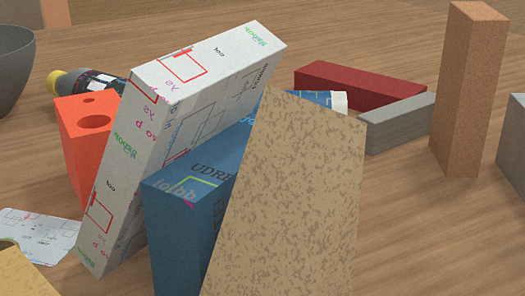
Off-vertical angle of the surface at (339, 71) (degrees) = 90
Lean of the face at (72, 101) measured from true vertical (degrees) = 90
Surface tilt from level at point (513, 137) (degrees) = 90
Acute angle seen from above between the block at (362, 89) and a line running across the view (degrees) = 39
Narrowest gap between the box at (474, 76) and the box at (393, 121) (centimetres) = 1.6
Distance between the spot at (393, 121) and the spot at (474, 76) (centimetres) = 9.8
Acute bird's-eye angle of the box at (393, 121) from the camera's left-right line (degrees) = 36
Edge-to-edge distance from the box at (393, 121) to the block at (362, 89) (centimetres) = 0.7
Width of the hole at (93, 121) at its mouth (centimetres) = 2.7
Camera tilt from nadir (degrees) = 62
